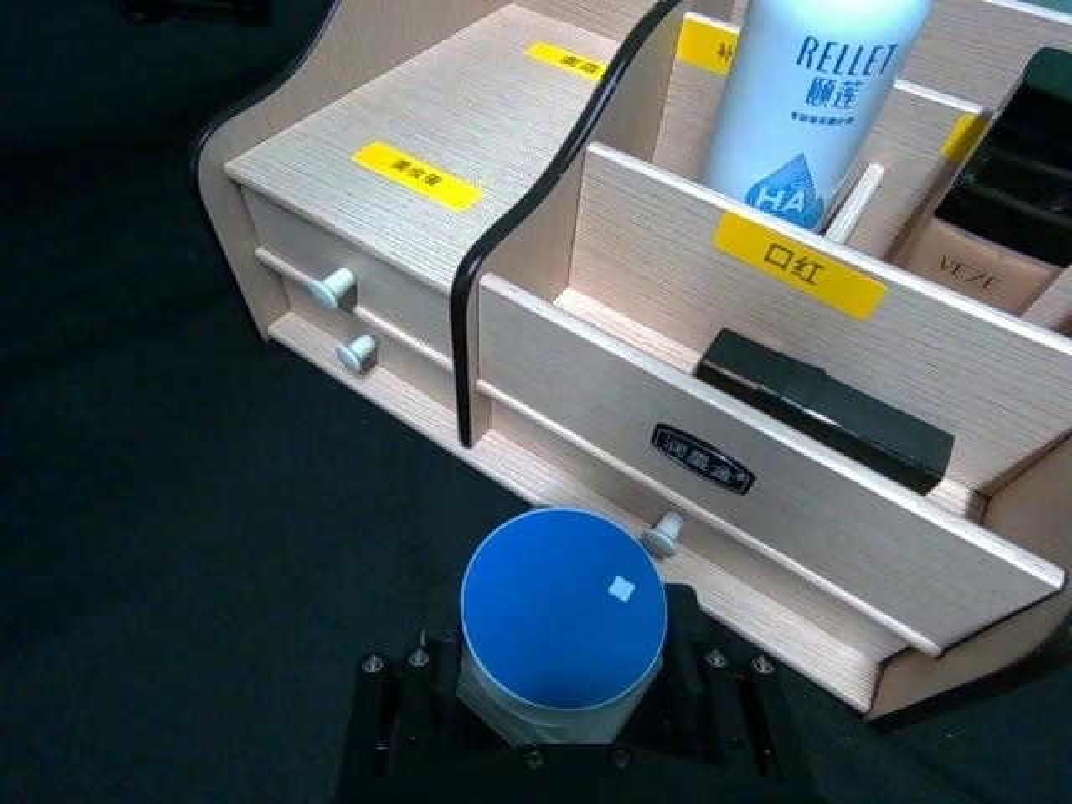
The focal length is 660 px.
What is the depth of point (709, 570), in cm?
22.8
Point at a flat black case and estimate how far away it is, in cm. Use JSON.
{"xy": [829, 411], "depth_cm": 20.0}
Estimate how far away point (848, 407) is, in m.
0.201
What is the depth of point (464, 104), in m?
0.259
